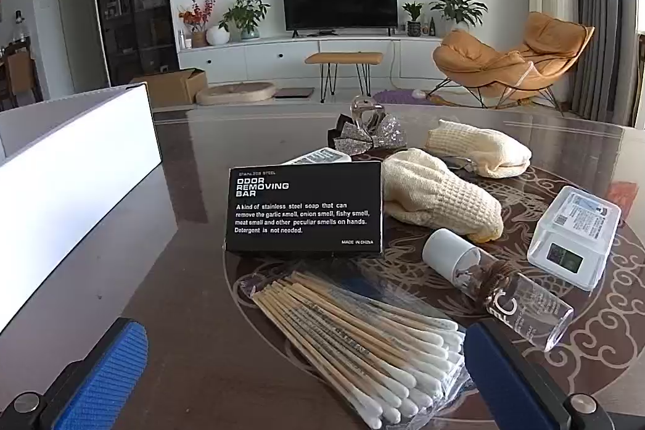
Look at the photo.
Input: On screen, relative to the small bottle, is the black box at (304, 210) up or down?
Output: up
Input: Pick the small bottle as your reference: is the black box at (304, 210) to the left or to the right in the frame?
Output: left
Input: Does the black box at (304, 210) come in narrower than 10cm? True or false?
Output: True
